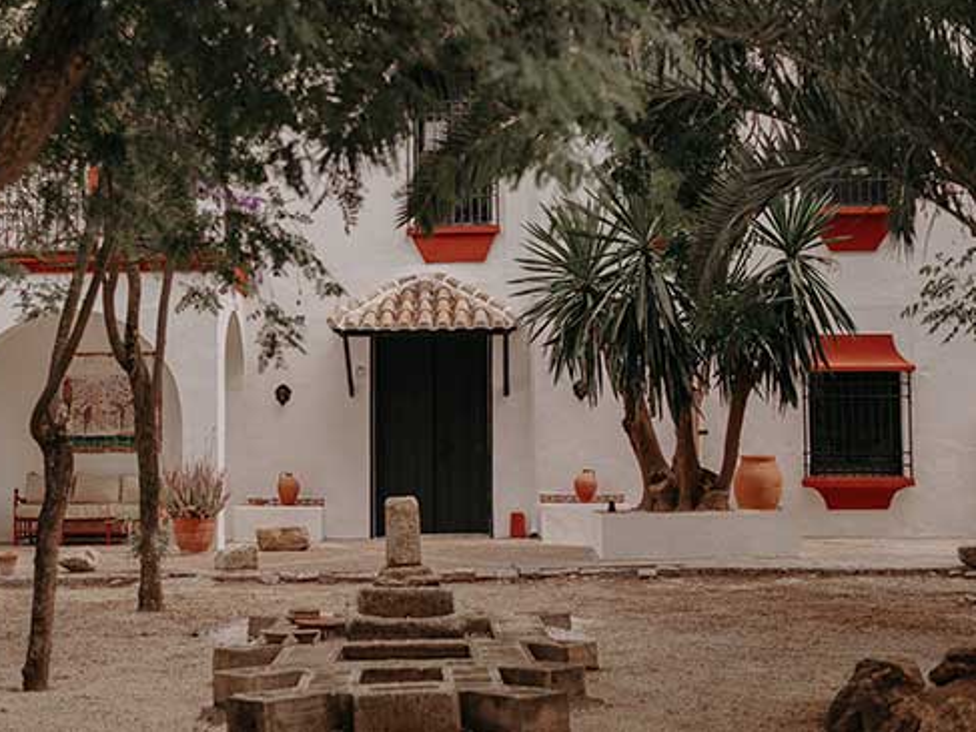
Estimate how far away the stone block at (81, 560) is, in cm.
1550.8
